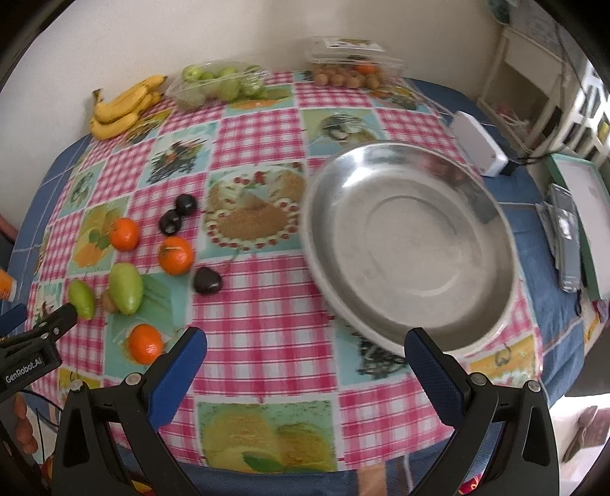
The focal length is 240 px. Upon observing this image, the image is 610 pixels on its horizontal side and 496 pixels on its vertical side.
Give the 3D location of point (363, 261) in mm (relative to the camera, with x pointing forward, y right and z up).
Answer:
(206, 53, 0)

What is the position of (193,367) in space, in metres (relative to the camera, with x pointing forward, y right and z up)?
(0.087, -0.048, -0.046)

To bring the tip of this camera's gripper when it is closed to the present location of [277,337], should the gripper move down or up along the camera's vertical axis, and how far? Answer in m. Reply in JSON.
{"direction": "down", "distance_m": 0.024}

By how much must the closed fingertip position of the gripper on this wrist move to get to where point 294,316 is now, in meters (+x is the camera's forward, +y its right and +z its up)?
(0.059, -0.009, -0.008)

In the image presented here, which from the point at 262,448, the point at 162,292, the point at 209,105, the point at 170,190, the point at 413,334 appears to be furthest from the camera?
the point at 209,105

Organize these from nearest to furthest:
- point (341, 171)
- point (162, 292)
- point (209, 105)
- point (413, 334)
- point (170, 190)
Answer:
point (413, 334), point (162, 292), point (341, 171), point (170, 190), point (209, 105)

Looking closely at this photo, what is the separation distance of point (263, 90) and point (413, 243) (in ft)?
1.187

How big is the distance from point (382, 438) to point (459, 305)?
0.457 ft

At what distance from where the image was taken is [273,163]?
256 millimetres

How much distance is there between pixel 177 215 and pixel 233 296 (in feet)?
0.342

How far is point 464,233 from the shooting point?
0.706 feet

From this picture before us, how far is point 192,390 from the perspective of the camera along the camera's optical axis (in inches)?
6.36

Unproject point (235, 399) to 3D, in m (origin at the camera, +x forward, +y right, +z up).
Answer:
(0.160, -0.055, -0.110)

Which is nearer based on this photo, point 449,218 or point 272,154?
point 449,218

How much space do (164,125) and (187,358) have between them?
421mm

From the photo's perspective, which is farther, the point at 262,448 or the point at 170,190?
the point at 170,190

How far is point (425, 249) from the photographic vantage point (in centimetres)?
21.1

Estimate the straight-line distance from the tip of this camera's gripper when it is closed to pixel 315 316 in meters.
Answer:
0.060

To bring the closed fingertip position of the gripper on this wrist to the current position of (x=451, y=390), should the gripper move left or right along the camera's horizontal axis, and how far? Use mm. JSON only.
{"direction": "right", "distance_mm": 49}

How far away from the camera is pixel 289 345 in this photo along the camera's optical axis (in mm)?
179

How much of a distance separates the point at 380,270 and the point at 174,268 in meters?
0.184

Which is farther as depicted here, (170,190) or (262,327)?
(170,190)

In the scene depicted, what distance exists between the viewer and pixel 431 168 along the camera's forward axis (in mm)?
233

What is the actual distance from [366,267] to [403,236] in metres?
0.055

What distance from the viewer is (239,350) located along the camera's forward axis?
6.97 inches

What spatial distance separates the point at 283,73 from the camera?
0.376 m

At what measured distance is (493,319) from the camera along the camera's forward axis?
15.1 cm
